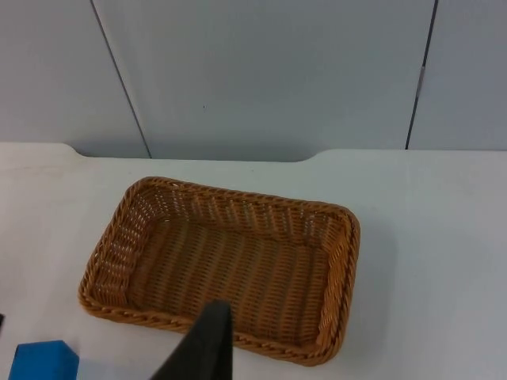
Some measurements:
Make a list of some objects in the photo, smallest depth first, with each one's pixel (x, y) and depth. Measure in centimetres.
blue box: [47, 360]; 50.3 cm
brown wicker basket: [285, 268]; 58.9 cm

